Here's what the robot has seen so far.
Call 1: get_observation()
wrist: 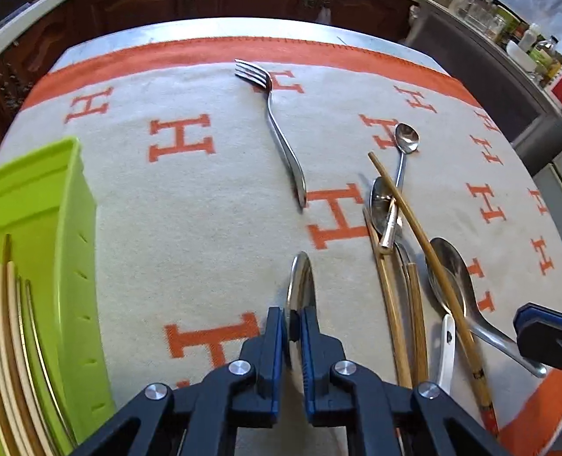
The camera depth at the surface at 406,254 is 14.9 centimetres.
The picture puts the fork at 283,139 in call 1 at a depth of 18.4 centimetres.
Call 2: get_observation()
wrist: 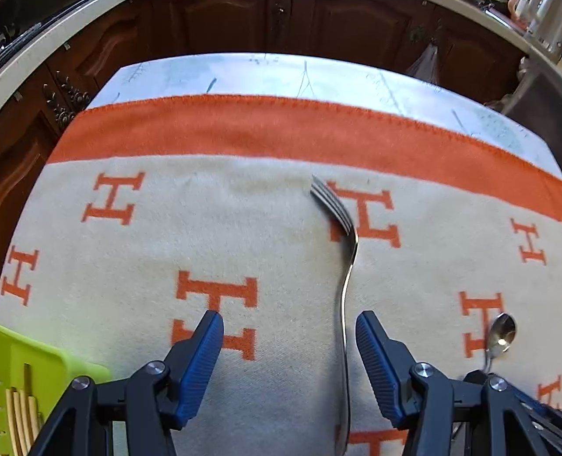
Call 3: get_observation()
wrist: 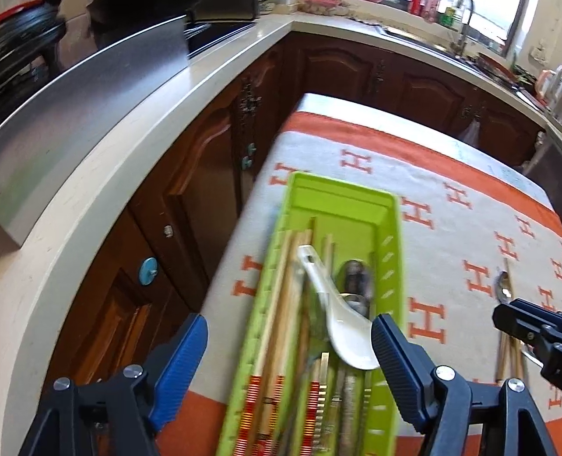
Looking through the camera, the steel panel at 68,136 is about 17.8 centimetres away.
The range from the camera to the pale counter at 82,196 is 17.7 centimetres.
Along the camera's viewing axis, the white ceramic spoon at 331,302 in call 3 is 21.9 centimetres out.
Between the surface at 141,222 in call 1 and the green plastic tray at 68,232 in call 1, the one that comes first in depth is the green plastic tray at 68,232 in call 1.
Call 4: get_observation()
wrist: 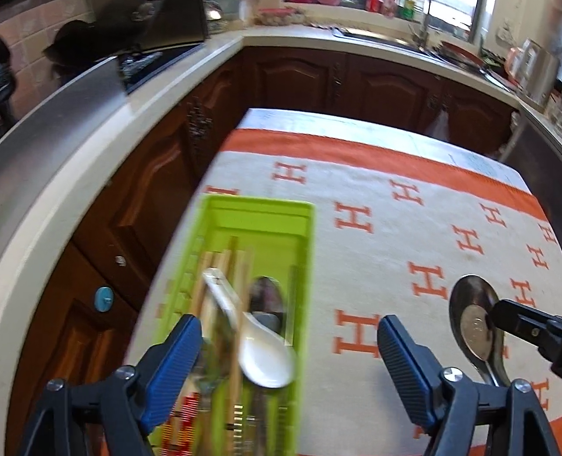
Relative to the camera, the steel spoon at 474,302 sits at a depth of 13.5 centimetres.
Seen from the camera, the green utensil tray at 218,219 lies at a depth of 30.0 centimetres.
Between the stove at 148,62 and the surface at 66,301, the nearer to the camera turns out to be the surface at 66,301.
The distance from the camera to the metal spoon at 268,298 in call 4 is 22.5 centimetres.
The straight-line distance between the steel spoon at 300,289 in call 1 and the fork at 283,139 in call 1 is 10.8 centimetres.
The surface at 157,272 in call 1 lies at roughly 12.8 centimetres from the camera.
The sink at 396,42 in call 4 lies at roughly 91.7 centimetres from the camera.
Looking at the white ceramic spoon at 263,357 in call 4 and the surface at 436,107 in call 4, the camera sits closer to the white ceramic spoon at 263,357 in call 4.
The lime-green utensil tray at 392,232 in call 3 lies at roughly 25.6 centimetres from the camera.
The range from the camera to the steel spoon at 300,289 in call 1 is 12.8 centimetres.
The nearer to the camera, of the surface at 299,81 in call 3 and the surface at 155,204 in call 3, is the surface at 155,204 in call 3.
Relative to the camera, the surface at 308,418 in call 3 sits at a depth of 17.2 centimetres.
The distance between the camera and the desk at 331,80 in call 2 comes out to 25.3 centimetres.
